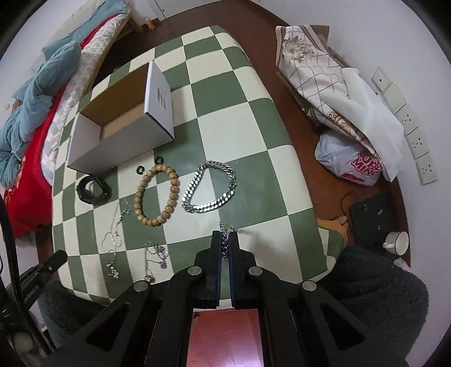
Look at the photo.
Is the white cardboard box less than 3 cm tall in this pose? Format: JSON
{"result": false}
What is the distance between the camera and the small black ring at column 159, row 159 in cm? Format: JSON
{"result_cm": 23}
